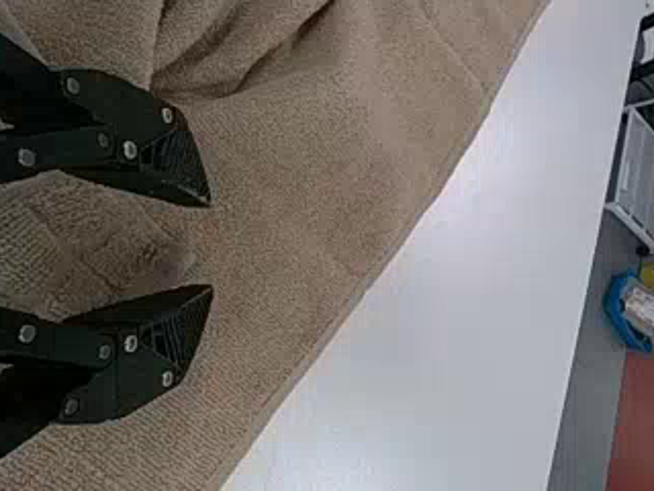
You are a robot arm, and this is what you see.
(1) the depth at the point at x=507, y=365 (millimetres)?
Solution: 318 mm.
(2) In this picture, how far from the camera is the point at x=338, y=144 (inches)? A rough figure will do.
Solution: 10 in, roughly.
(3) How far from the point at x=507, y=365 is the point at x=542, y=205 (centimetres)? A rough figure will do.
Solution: About 14 cm.
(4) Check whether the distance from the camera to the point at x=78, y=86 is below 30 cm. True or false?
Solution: true
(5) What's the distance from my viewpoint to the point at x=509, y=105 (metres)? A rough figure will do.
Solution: Somewhere near 0.36 m.
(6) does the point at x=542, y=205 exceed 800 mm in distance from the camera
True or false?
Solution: false
